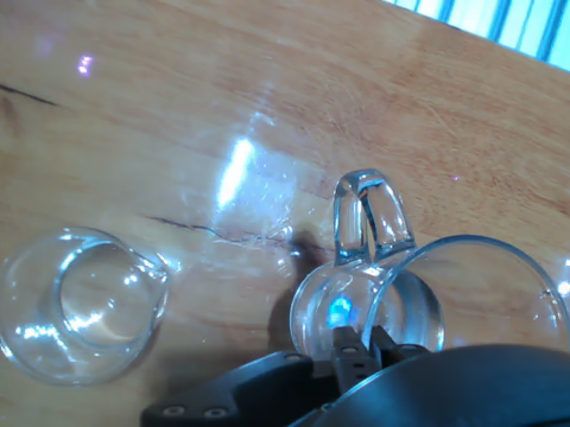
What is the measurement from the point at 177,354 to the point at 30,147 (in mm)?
186

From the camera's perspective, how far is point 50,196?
0.390 meters

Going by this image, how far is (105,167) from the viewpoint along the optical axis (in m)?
0.397

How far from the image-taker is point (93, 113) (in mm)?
399

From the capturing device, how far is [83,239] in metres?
0.389

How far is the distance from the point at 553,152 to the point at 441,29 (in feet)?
0.441

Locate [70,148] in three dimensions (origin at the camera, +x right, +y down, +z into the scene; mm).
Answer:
(-159, -48, 395)

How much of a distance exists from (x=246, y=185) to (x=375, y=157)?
0.341 feet

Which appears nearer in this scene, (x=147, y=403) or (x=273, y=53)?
(x=147, y=403)

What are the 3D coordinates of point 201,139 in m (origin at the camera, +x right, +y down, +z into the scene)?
(-0.064, -0.057, 0.407)

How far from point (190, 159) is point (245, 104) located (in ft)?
0.196

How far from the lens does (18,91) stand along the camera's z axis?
39.4cm

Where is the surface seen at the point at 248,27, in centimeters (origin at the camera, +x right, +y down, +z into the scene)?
(-2.8, -14.5, 41.9)

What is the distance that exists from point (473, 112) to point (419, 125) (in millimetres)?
45

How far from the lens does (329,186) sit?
41.6 cm

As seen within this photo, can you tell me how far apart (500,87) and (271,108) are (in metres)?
0.186

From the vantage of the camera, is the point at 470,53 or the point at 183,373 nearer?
the point at 183,373

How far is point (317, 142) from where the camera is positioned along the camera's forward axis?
418 mm

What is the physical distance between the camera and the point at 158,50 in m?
0.409

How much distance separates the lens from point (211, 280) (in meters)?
0.399
